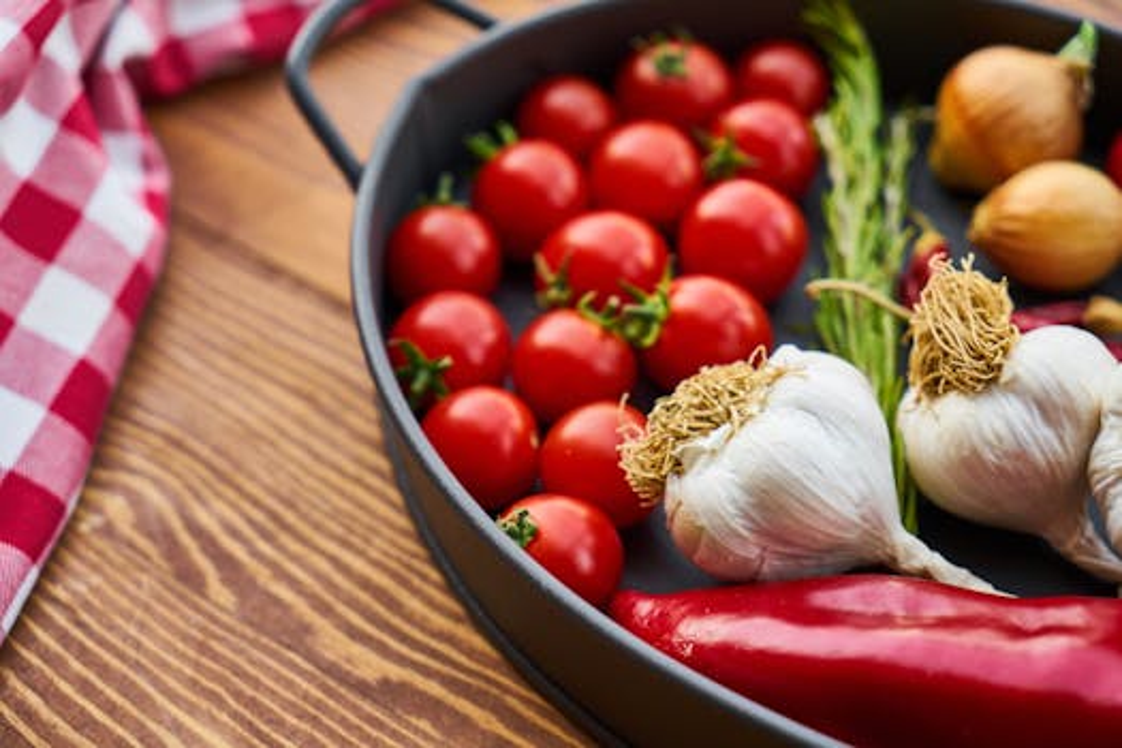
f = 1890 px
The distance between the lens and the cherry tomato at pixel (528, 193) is 47.7cm.
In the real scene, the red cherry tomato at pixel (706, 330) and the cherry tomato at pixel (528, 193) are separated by 6.8cm, point to point.
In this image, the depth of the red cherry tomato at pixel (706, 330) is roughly 43.6cm.
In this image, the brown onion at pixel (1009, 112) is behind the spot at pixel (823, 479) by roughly 7.5cm.
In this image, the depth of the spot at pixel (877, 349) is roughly 43.7cm.
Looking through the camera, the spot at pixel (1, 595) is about 42.2cm away.
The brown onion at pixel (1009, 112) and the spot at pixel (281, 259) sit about 19.1cm from each other.
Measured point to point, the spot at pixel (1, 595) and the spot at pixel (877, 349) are 20.6cm apart.
